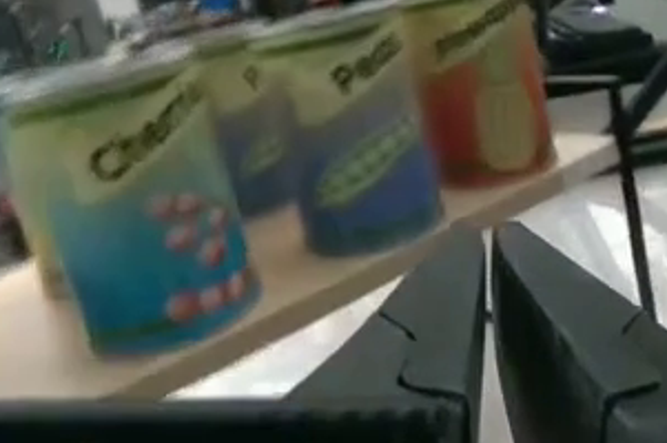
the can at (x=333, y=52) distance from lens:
27.9 cm
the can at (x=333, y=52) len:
9.8 cm
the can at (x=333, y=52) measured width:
5.4 cm
